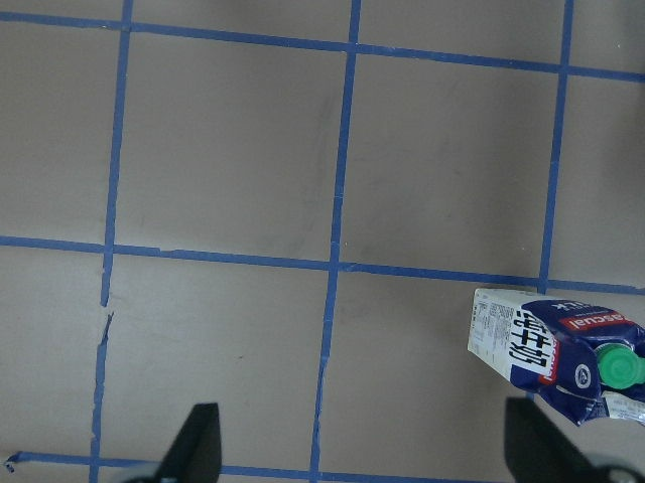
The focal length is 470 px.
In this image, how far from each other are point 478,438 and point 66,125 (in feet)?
1.88

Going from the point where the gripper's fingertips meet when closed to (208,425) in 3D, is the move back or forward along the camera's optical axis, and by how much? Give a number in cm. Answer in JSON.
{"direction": "back", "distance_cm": 2.9}

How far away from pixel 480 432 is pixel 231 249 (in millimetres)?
350

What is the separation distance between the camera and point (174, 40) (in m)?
0.50

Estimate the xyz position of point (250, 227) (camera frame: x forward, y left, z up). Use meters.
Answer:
(0.513, 0.081, 0.015)

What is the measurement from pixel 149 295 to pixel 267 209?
0.16m

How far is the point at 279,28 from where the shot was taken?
50.4 centimetres

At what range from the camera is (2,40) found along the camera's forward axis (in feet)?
1.62

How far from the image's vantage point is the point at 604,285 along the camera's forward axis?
0.53 metres

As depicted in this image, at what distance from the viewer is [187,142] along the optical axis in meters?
0.51

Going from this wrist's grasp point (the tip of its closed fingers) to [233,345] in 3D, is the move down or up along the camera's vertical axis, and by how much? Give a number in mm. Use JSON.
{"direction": "down", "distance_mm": 58}

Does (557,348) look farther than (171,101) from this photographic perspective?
No

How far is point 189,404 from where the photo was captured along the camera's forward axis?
51.9 cm

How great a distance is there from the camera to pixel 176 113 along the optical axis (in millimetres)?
504

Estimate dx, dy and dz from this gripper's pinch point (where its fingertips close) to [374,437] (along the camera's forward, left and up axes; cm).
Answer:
(37.0, -4.4, -16.4)

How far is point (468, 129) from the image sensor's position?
0.52 m

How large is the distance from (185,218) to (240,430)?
0.24m

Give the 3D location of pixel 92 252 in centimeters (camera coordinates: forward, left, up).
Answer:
(50.7, 25.2, -1.1)

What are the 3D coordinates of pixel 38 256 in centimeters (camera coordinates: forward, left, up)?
(50.5, 30.9, -1.6)

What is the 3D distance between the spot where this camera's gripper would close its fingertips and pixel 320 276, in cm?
35.9

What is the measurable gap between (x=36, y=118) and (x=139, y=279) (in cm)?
20.3

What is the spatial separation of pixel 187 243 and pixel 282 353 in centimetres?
16.0

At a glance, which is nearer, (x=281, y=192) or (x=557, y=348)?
(x=557, y=348)

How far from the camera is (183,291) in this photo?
20.20 inches

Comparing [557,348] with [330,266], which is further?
[330,266]
